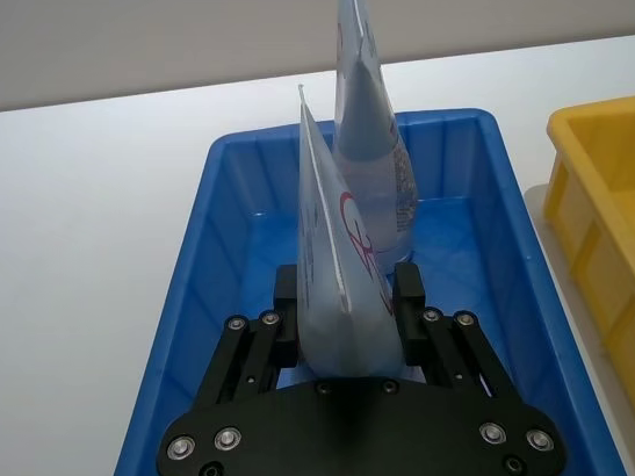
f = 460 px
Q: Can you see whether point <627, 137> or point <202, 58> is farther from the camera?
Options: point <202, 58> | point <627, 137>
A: point <202, 58>
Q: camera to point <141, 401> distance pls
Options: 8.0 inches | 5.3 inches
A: 8.0 inches
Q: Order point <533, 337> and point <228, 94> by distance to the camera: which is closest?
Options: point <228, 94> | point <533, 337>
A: point <533, 337>
